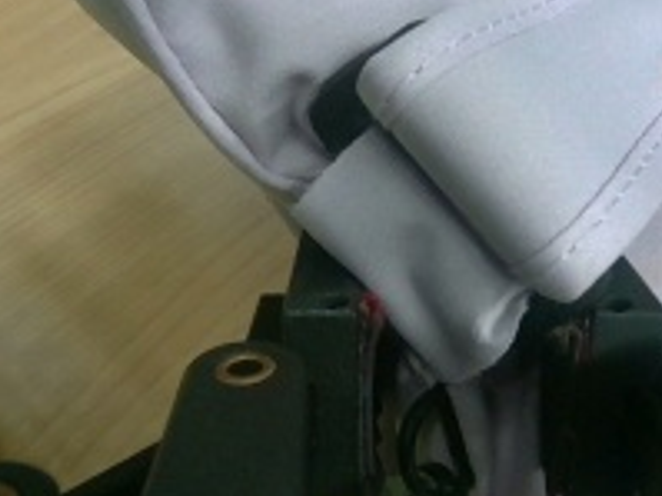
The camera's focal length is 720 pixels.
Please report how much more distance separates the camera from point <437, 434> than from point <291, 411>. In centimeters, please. The distance from the camera to point <437, 434> minus the distance to point <291, 411> comes out to 2.2 centimetres.
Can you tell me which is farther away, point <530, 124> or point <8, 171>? Seen from the camera, of point <530, 124> and point <8, 171> the further one is point <8, 171>.
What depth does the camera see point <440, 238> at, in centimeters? The range from the camera to point <440, 238> is 8.4 centimetres.
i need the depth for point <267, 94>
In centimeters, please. The z-distance from the camera to point <267, 94> is 8.7 centimetres.
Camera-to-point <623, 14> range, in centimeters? Measured from the camera, point <623, 14> is 8.6 centimetres away.
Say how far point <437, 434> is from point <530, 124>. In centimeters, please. The estimated distance from point <530, 124> to point <437, 434> is 3.9 centimetres.
